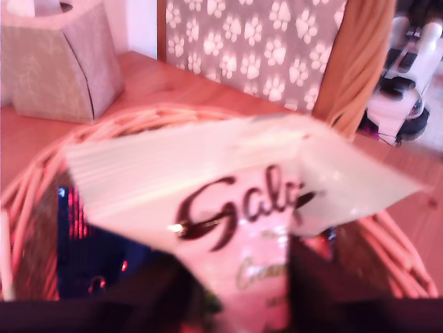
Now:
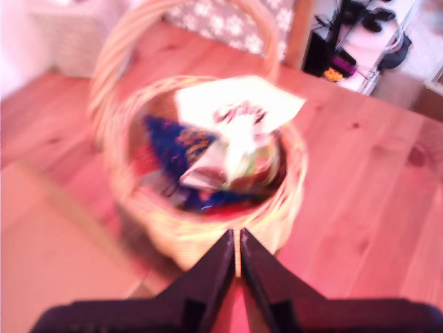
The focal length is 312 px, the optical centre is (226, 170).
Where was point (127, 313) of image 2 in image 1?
on the gripper
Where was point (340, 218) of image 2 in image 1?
out of view
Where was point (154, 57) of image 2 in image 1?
[144, 98]
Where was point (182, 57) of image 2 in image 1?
[181, 100]
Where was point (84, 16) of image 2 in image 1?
[46, 31]
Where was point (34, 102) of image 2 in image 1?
out of view
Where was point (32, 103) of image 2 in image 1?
out of view
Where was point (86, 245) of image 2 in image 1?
out of view
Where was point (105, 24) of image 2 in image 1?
[74, 44]
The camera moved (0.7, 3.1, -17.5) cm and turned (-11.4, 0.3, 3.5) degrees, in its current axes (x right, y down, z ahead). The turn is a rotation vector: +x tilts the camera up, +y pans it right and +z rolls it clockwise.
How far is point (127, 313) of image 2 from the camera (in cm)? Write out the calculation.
In image 1: it moves with the camera, so can't triangulate
Depth ≈ 5.5 cm
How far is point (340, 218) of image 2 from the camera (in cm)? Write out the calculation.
In image 1: out of view, so can't triangulate
Depth ≈ 39.1 cm
